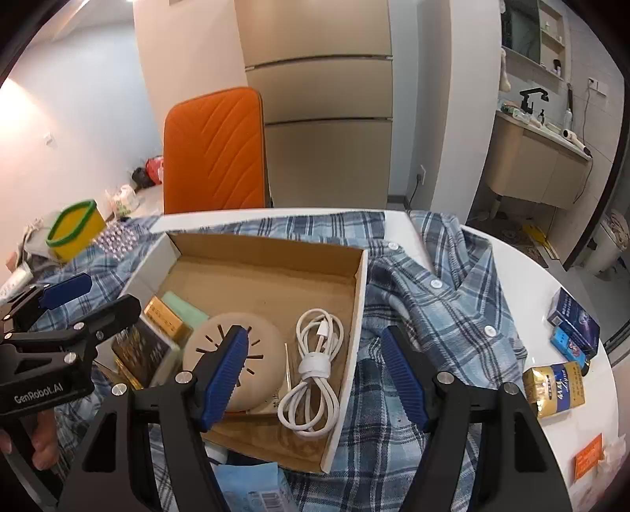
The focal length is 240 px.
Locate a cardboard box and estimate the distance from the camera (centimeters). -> (360, 299), 18 centimetres
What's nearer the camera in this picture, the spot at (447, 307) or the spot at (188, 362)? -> the spot at (188, 362)
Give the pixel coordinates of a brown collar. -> I don't see a brown collar.
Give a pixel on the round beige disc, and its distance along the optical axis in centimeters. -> (267, 373), 15 centimetres
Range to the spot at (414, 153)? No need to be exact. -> 124 centimetres
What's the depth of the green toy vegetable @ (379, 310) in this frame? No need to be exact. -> No green toy vegetable in view, so I can't say.
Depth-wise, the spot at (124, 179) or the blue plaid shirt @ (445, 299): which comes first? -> the blue plaid shirt @ (445, 299)
